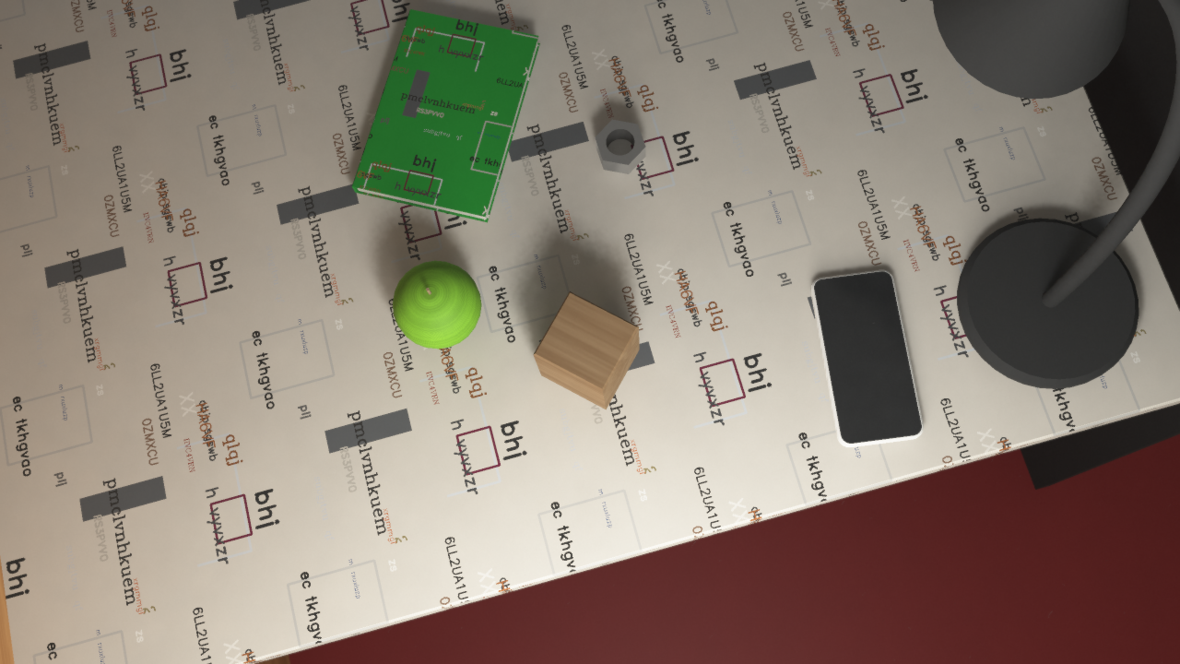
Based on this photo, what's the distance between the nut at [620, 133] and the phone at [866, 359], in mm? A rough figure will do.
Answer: 282
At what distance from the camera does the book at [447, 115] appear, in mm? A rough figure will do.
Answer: 1007
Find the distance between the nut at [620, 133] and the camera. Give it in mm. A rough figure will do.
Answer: 998
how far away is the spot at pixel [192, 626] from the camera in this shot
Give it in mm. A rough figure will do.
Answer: 918
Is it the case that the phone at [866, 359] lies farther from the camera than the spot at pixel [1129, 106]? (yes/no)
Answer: No
